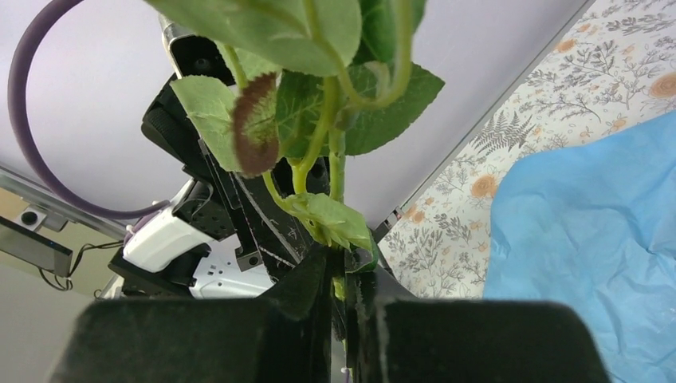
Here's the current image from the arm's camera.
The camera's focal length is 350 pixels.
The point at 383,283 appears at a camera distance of 0.09 m.
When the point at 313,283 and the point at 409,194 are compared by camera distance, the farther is the point at 409,194.
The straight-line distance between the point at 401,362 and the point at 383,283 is 0.06 m.
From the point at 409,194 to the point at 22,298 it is 2.07 m.
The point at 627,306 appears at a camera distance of 0.34 m.
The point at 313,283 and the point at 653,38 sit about 0.65 m from each other.
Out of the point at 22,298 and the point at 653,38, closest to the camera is the point at 653,38.
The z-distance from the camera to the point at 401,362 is 0.03 m.
